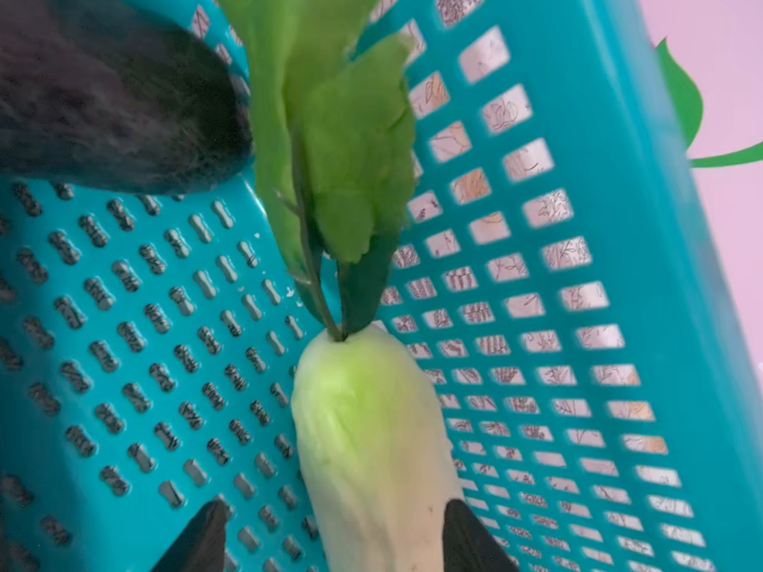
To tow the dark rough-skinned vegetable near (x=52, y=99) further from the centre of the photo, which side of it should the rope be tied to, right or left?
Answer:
Left.
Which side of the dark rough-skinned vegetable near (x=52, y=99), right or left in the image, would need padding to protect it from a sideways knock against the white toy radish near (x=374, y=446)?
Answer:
Right.
